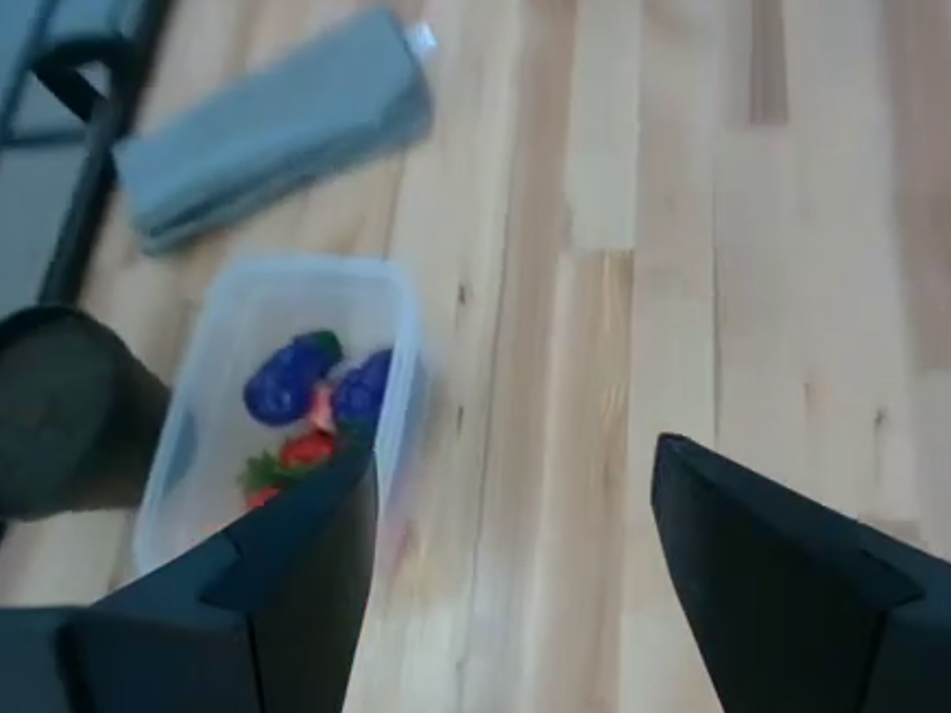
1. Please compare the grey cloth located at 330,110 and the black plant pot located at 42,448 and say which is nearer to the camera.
The black plant pot, by the look of it.
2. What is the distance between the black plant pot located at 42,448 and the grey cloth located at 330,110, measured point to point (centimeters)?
It comes to 29.1 centimeters.
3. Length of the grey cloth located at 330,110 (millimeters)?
Around 229 millimeters long.
